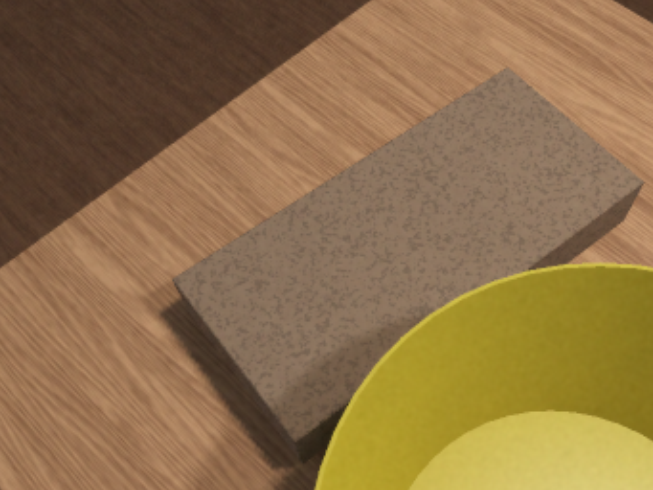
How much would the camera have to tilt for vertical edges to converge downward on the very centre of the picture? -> 32 degrees.
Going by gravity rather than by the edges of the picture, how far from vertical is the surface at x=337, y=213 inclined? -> 90 degrees.
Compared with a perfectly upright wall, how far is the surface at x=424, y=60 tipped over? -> 90 degrees.
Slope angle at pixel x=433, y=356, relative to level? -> 78 degrees.
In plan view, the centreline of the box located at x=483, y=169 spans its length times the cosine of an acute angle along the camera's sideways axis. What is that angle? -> 36 degrees.
